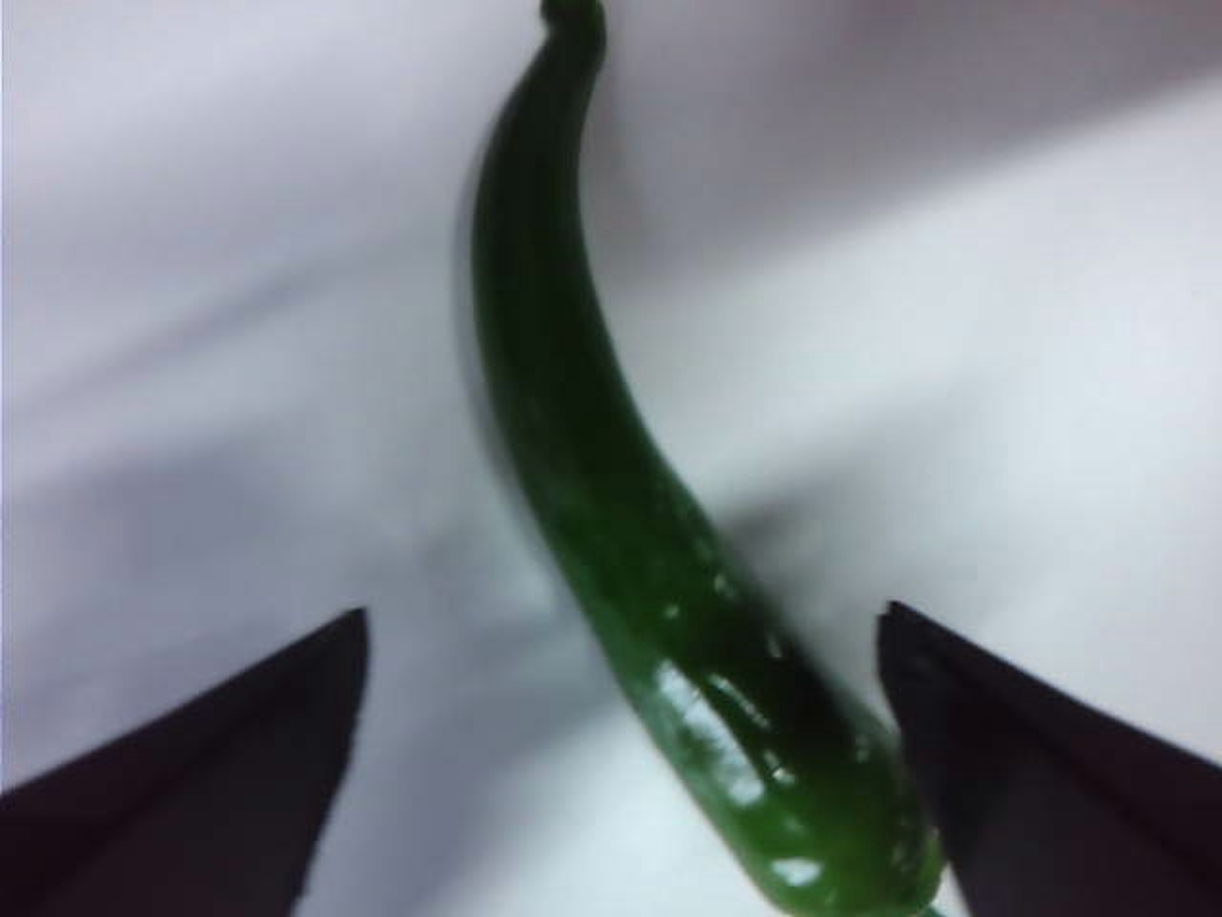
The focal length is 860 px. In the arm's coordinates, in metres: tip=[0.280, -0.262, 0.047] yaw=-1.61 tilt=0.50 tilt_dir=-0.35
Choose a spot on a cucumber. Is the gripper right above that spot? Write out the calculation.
Cucumber: pixel (652, 574)
Spot straight below the gripper: (624, 635)
Gap right in the picture ≈ 0.003 m
Gap up in the picture ≈ 0.009 m
Picture right, in the arm's axes = (cos(yaw), sin(yaw)) = (cos(-1.61), sin(-1.61)) = (-0.039, -0.999)
Picture up, in the arm's axes = (-sin(yaw), cos(yaw)) = (0.999, -0.039)
Move = gap right * picture right + gap up * picture up = 0.003 * (-0.039, -0.999) + 0.009 * (0.999, -0.039) = (0.009, -0.003) m
Goal = tip + move = (0.280, -0.262) + (0.009, -0.003) = (0.289, -0.265) m
Length of the move = sqrt(0.009^2 + (-0.003)^2) = 0.009 m
Lined up (within 0.02 m)? 0.009 < 0.02, so yes
